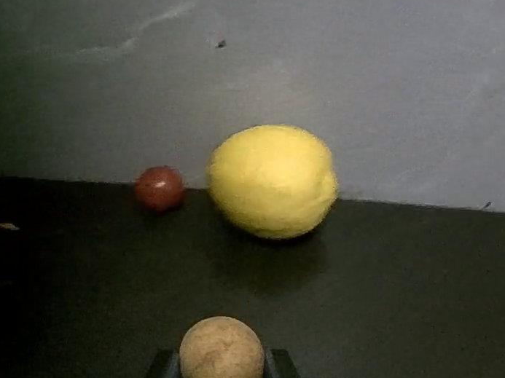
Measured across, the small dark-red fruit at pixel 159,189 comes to 1.0 in.
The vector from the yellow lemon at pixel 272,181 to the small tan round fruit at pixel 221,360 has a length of 4.1 in.
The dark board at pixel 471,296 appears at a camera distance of 8.9 in.
